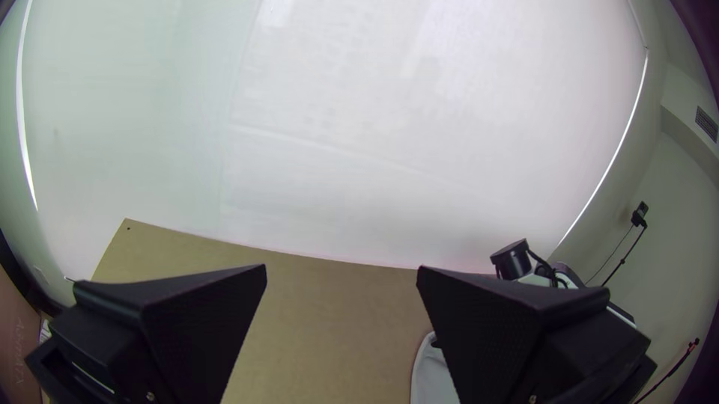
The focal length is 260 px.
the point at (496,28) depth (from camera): 32 cm
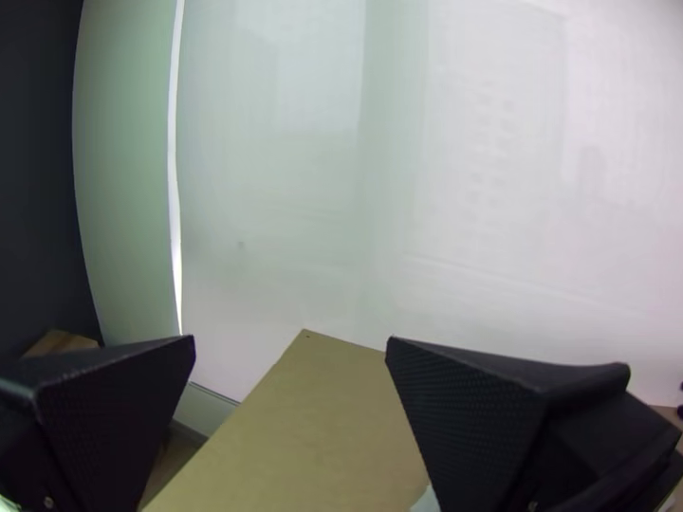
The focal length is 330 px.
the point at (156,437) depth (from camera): 7 cm
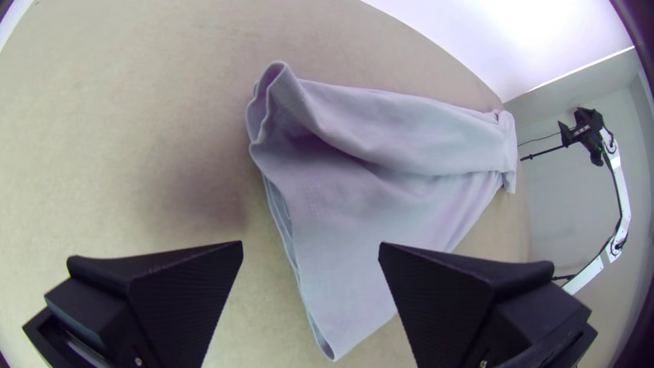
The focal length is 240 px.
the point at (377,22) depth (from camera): 27 cm
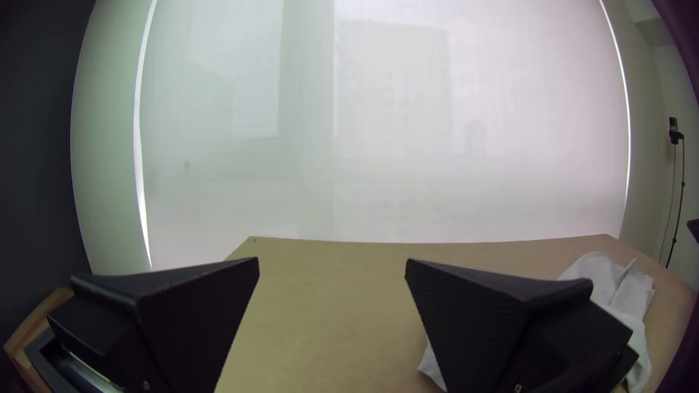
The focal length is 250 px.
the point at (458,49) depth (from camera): 49 cm
